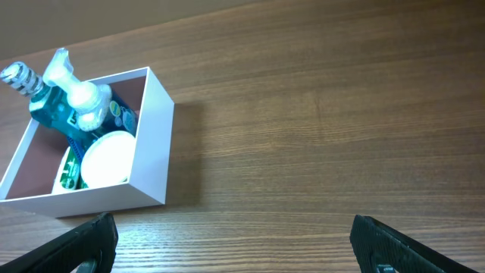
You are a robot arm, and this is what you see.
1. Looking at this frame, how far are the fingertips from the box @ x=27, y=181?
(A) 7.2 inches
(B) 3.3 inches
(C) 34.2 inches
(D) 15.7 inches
(D)
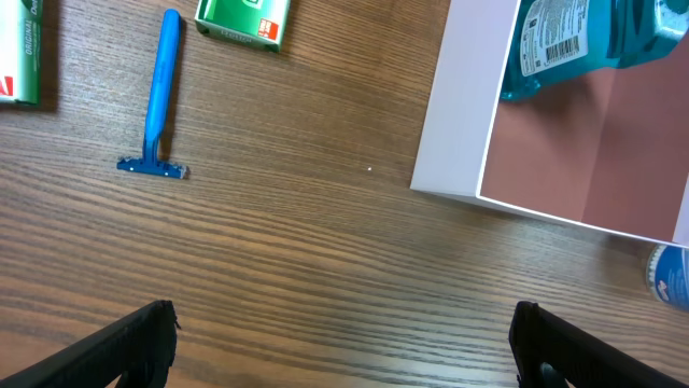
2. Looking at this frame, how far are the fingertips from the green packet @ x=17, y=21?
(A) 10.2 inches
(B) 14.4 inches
(A)
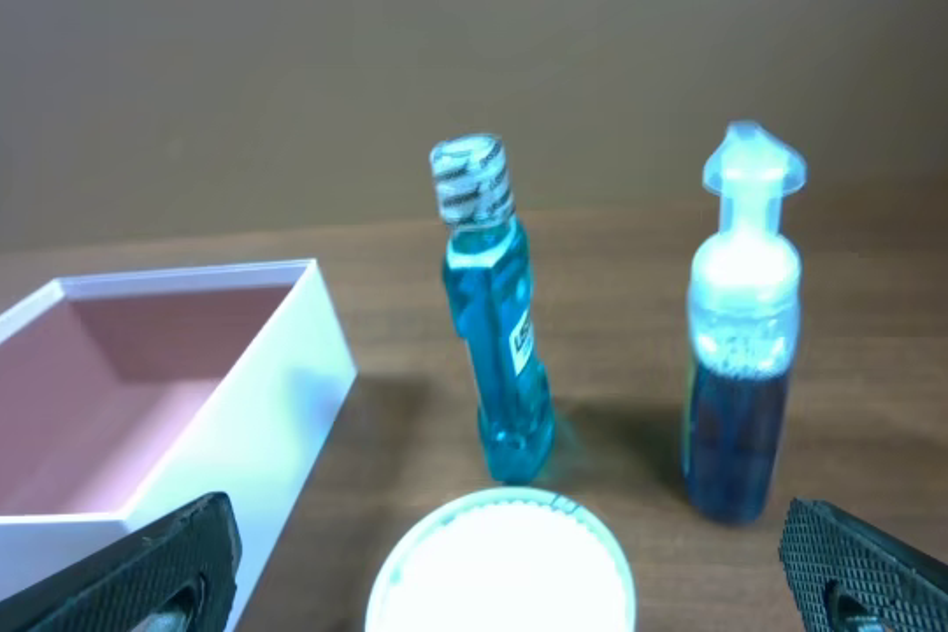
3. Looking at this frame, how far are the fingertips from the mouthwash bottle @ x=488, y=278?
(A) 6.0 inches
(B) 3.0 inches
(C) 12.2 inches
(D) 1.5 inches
(A)
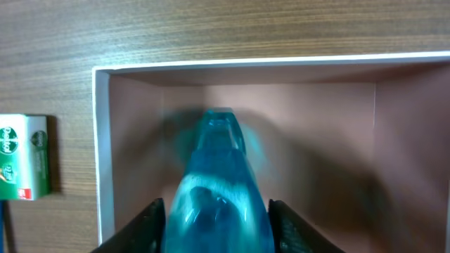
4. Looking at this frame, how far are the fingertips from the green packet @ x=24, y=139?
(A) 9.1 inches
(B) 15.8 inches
(A)
